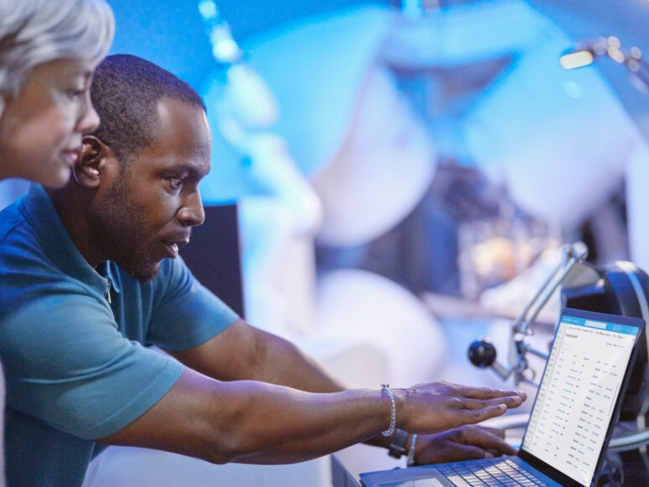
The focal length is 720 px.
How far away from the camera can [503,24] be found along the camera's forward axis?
4.56m

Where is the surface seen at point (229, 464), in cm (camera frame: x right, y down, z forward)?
(-23, 54, 175)

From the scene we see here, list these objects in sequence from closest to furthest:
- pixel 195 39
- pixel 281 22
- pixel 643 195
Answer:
pixel 643 195 → pixel 195 39 → pixel 281 22

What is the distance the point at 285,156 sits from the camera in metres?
4.11

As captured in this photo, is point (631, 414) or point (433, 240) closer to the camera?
point (631, 414)

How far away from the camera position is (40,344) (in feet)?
2.75

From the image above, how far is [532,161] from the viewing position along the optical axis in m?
4.37

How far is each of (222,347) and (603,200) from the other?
3.50 meters

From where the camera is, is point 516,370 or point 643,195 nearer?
point 516,370

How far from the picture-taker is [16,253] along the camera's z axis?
90cm

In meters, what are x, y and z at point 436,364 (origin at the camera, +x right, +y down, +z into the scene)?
(0.73, 0.79, 4.75)

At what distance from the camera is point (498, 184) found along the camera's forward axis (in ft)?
16.7

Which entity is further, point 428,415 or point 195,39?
point 195,39

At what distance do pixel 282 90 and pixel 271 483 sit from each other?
117 inches

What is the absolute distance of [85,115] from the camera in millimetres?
802

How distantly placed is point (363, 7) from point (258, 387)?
153 inches

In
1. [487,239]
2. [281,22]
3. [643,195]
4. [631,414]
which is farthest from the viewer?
[487,239]

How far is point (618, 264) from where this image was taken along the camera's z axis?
1.27 m

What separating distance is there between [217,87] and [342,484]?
296cm

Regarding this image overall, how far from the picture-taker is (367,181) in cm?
469

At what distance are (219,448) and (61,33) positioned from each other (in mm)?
501

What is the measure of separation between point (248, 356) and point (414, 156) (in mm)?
3725

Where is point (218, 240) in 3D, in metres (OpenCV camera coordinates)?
(-0.28, -0.01, 1.94)
